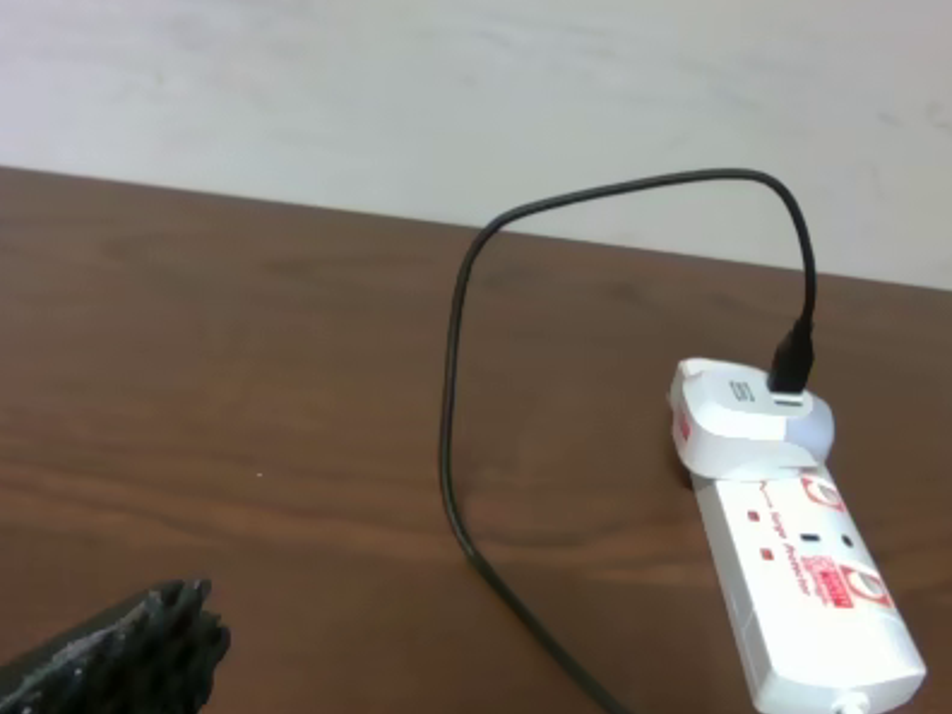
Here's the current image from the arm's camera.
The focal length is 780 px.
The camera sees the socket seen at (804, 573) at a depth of 30.0 cm.
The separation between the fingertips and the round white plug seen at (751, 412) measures 25.8 cm.
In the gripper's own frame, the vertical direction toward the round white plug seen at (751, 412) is down.
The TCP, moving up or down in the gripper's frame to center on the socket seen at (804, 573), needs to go 12.7 cm down.
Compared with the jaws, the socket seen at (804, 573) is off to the right.
